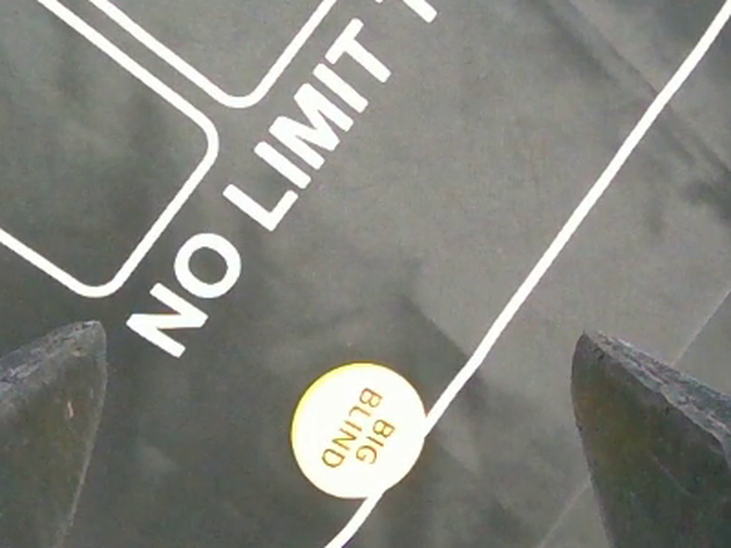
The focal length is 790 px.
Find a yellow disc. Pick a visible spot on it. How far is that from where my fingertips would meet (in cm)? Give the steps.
Where the fingertips would meet: at (334, 345), depth: about 14.9 cm
Yellow disc: at (359, 421), depth: about 29.4 cm
Forward = object depth - fingertip depth = 29.4 - 14.9 = 14.5 cm
Right of the fingertips: about 0.7 cm
Down from the fingertips: about 4.6 cm
Straight-line distance = sqrt(forward^2 + right^2 + down^2) = sqrt(14.5^2 + 0.7^2 + 4.6^2) = 15.2 cm
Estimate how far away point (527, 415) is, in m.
0.313
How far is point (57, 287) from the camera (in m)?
0.259
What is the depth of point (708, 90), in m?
0.315
